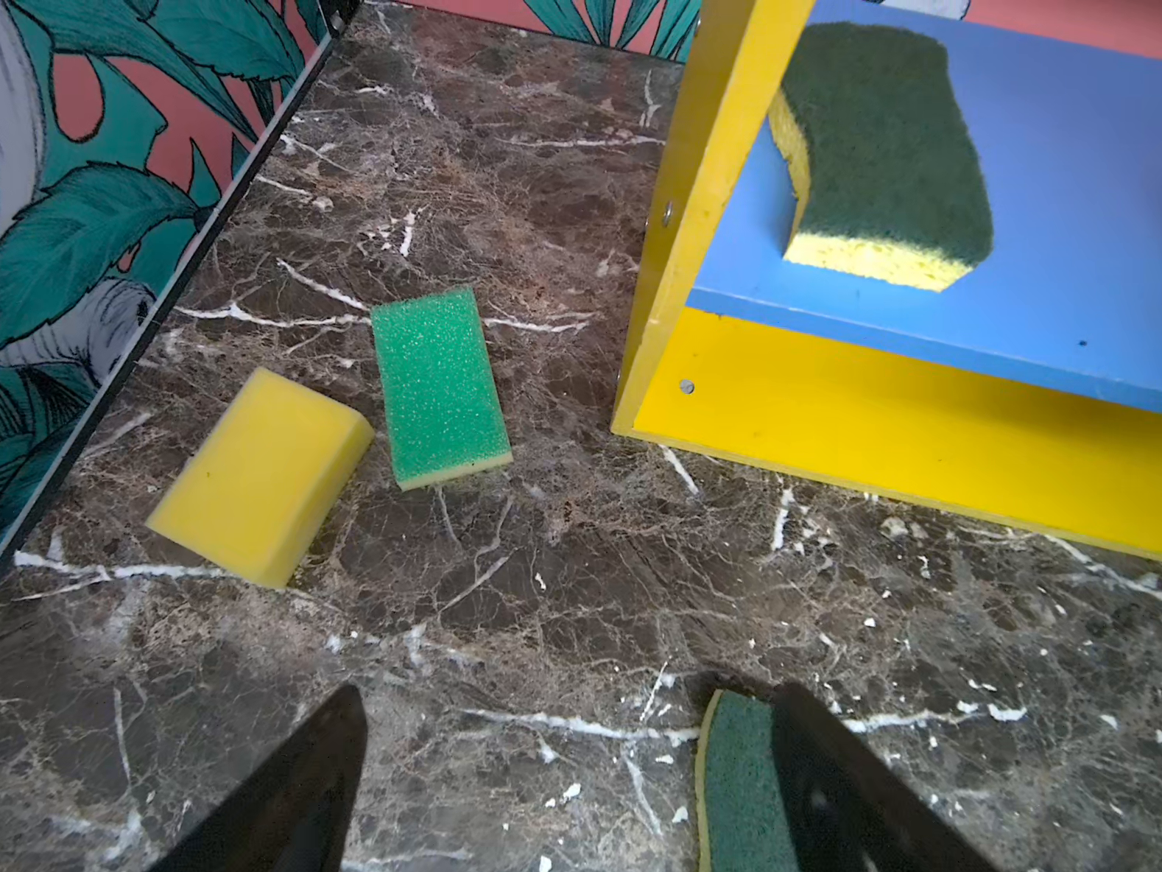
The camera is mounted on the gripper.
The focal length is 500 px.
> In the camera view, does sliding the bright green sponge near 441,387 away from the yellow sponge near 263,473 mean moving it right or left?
Right
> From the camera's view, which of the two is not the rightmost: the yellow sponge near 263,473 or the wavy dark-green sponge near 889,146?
The yellow sponge
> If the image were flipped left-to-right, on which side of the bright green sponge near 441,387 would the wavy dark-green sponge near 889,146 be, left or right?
Left
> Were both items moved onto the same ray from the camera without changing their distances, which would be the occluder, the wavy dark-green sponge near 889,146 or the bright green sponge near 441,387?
The wavy dark-green sponge
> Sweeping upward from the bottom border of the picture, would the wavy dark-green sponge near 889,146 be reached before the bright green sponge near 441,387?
No
